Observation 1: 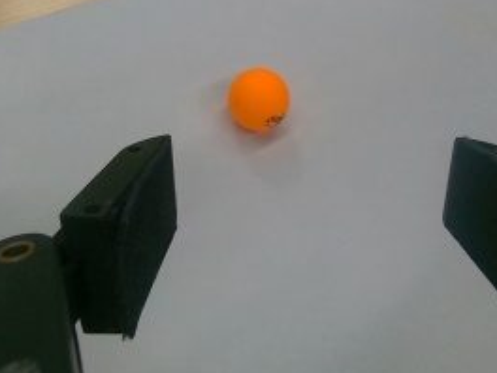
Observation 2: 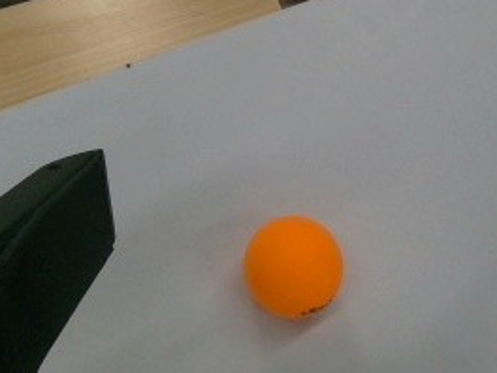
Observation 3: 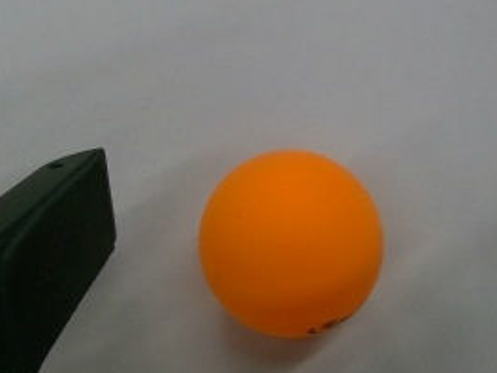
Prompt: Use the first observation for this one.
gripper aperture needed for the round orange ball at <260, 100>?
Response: It's about 4.0 centimeters across.

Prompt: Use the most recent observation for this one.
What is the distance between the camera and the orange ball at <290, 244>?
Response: Its depth is about 7.7 centimeters.

